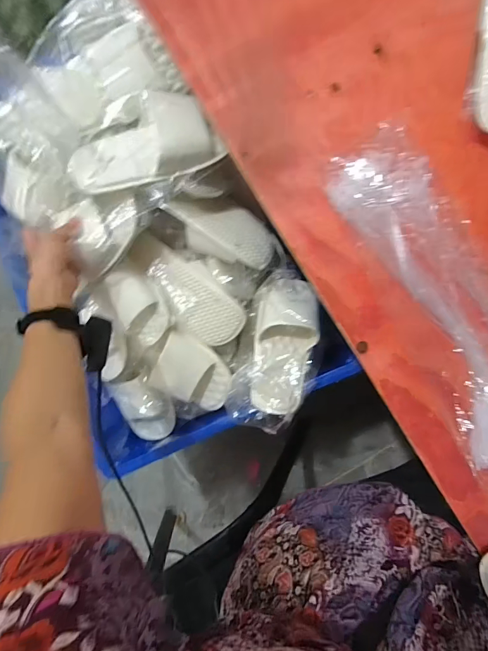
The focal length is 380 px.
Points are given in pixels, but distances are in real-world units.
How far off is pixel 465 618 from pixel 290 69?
0.76 m

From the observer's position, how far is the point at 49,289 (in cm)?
49.3

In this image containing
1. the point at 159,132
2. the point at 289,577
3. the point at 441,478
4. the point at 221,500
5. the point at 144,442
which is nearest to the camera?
the point at 289,577

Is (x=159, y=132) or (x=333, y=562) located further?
(x=159, y=132)

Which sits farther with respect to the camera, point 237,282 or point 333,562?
point 237,282

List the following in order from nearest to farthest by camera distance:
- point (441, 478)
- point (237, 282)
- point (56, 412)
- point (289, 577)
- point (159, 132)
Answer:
1. point (56, 412)
2. point (289, 577)
3. point (441, 478)
4. point (159, 132)
5. point (237, 282)

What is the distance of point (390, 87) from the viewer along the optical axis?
47.8 centimetres

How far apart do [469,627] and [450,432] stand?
10.70 inches

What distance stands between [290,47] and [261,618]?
0.64 m

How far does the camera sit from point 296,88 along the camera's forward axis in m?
0.49

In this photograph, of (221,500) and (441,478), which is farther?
(221,500)

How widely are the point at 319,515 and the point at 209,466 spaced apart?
23.56 inches

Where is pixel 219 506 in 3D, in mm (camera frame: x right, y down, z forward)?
(-60, 493, 1003)

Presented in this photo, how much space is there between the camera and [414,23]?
47.7cm

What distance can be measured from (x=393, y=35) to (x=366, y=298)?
0.33 metres

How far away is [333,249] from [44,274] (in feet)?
1.19

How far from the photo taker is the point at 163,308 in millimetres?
624

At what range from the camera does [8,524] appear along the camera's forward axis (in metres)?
0.24

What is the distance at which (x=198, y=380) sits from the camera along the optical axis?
642mm

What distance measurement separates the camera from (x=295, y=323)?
57.5cm

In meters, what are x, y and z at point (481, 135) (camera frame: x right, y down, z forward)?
(0.293, -0.230, 0.450)

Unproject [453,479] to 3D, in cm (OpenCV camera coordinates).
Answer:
(27.1, 20.0, 44.9)

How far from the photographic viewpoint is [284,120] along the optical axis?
0.49 meters
